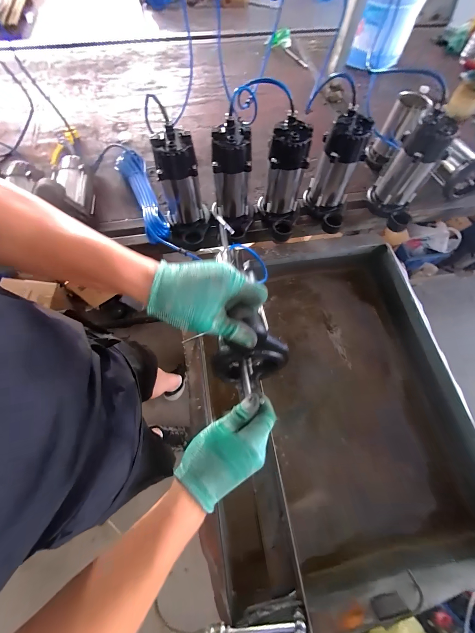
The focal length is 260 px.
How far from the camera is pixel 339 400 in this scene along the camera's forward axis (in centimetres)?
77.7

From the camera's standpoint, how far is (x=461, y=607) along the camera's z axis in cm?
87.2

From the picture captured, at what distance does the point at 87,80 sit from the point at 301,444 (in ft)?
4.888

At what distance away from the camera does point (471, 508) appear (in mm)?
544

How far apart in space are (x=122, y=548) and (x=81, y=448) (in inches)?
4.28

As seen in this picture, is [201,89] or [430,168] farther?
[201,89]

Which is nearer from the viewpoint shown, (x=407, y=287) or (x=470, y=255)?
(x=407, y=287)

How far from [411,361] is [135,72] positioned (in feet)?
4.683

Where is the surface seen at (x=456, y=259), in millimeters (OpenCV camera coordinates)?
(1269, -332, 1491)

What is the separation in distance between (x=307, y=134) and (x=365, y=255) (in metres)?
0.369

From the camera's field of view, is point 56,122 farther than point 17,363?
Yes

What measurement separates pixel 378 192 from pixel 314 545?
899 millimetres

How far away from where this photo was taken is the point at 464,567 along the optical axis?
45.6 centimetres

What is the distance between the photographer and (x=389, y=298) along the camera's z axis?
2.372 feet

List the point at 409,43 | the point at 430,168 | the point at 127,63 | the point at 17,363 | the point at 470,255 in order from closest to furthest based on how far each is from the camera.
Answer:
1. the point at 17,363
2. the point at 430,168
3. the point at 127,63
4. the point at 409,43
5. the point at 470,255

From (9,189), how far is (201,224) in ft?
1.563

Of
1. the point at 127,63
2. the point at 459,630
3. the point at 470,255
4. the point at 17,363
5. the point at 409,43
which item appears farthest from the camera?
the point at 470,255

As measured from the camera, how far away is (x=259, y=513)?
0.490 meters

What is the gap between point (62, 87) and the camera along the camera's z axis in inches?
38.66

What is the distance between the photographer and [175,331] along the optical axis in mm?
1310

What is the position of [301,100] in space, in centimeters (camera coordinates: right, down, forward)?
(25.7, -87.5, 104.2)

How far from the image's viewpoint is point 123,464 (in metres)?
0.420

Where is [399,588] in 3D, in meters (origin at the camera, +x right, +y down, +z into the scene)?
(0.278, 0.465, 0.440)
